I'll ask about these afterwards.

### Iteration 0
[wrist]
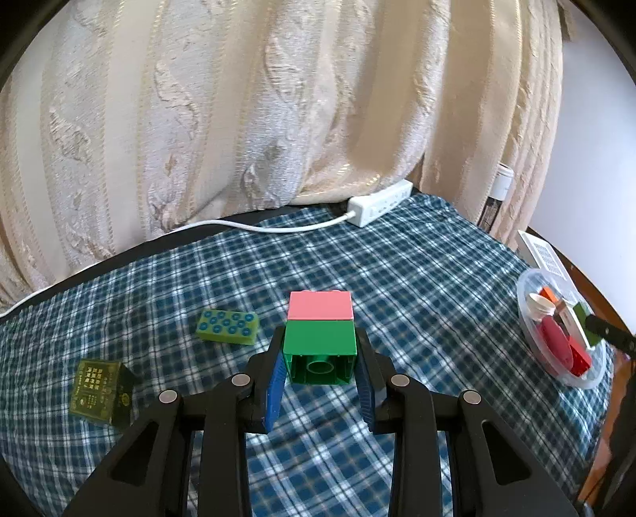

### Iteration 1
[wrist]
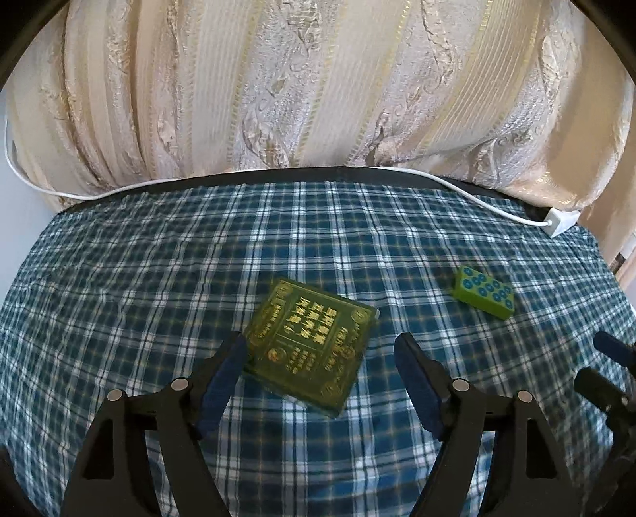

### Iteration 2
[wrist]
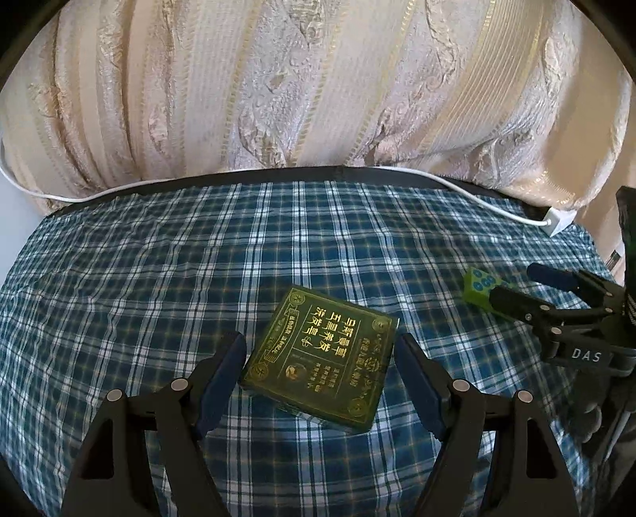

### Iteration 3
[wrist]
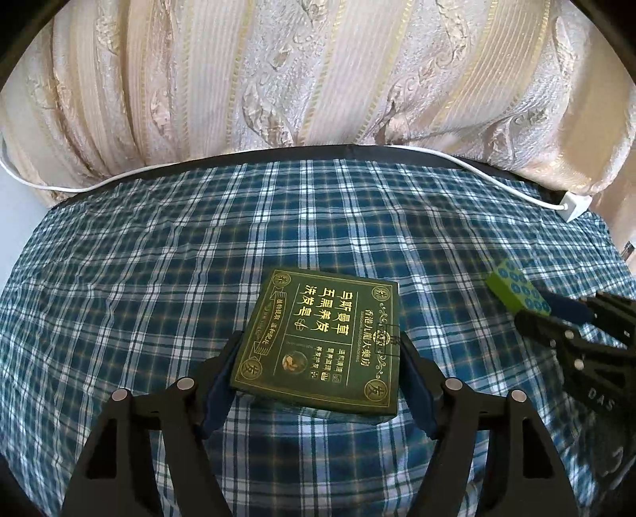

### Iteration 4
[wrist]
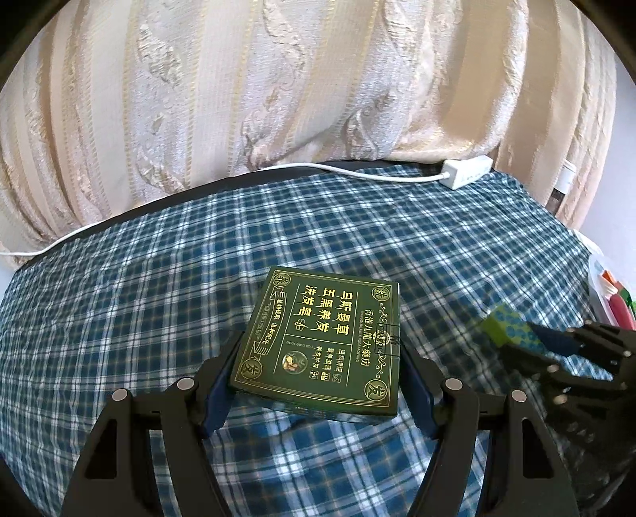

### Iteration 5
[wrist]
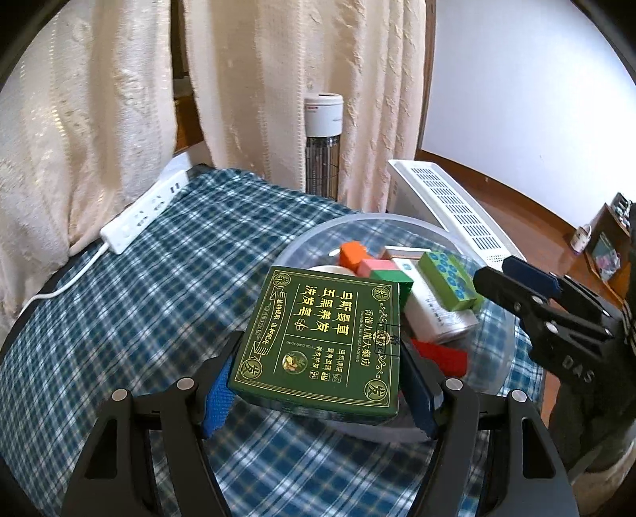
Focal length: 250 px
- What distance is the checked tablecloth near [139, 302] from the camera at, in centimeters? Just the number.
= 22.4
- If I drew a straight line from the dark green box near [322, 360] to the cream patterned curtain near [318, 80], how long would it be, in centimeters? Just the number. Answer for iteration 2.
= 28.3
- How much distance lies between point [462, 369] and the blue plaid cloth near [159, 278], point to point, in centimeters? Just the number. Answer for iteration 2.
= 24.2
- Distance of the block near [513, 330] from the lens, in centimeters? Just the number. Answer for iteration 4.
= 13.2
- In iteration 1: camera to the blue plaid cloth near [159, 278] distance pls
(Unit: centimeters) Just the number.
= 18.7
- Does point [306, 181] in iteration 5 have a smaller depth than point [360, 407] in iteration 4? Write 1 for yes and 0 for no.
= 0
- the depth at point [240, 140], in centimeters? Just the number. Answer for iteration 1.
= 28.0
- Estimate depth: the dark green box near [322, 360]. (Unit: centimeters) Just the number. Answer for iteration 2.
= 10.9
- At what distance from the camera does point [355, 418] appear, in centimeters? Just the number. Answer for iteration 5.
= 8.3
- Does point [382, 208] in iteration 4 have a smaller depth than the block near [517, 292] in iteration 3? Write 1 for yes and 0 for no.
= 0
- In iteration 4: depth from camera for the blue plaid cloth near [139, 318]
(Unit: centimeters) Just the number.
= 17.8
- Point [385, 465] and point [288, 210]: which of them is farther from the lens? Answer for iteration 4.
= point [288, 210]
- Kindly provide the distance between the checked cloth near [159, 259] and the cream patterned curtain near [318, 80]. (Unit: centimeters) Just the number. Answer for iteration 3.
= 25.0
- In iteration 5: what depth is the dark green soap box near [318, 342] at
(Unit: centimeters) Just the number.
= 9.5
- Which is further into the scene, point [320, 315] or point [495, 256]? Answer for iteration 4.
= point [495, 256]
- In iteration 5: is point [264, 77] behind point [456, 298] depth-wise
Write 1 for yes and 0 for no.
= 1
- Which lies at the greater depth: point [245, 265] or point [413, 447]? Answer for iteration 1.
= point [245, 265]
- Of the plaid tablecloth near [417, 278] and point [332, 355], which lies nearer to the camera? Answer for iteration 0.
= point [332, 355]
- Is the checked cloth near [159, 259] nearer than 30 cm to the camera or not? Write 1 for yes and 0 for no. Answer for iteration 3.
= 1
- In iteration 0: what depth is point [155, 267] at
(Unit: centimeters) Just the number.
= 30.1
